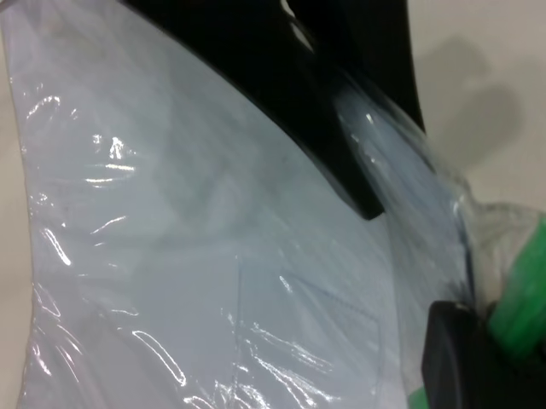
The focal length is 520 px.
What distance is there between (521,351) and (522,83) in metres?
0.17

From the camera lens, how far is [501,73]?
0.780 feet

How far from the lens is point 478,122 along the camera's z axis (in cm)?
23.7

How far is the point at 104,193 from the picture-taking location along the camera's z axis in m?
0.28

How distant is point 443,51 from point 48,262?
0.746 feet

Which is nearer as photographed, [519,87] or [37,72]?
[519,87]

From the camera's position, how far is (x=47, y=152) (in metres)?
0.30

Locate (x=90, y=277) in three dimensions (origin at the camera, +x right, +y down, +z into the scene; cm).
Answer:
(-9.2, 3.6, 27.0)

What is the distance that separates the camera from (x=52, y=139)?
0.30 meters

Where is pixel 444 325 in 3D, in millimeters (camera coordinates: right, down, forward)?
(41, 27, 121)

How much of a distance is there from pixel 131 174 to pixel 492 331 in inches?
8.31

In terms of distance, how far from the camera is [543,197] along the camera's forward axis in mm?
222

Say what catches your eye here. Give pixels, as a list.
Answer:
- green zipper (519,297)

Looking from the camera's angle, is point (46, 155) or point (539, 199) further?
point (46, 155)

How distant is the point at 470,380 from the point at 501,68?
0.605ft

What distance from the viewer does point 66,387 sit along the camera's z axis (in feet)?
0.86

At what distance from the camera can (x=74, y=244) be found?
0.910 ft
